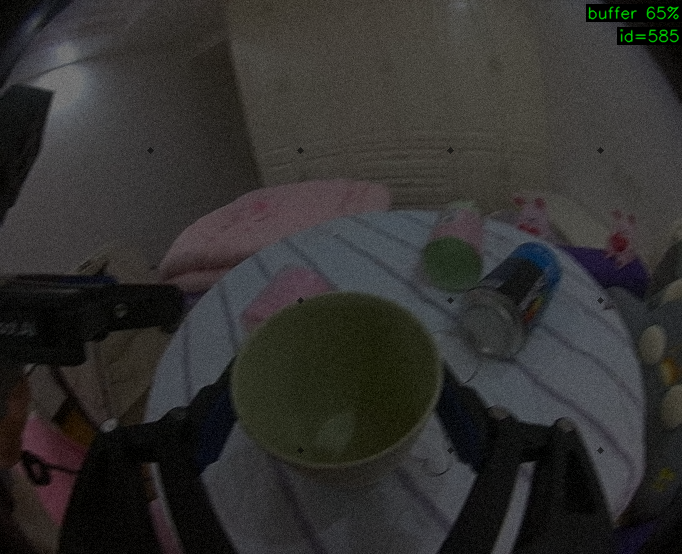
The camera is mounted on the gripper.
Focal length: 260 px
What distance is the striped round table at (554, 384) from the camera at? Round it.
around 15 centimetres

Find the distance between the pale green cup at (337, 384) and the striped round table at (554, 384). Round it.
around 17 centimetres

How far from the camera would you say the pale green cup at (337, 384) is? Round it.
around 14 centimetres

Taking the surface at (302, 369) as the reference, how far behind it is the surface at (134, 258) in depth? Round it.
around 55 centimetres

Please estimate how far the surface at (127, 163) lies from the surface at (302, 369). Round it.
around 272 centimetres

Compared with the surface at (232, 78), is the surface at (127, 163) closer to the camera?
yes

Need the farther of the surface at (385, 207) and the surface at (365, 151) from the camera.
the surface at (365, 151)

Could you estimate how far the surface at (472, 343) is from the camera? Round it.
around 20 centimetres

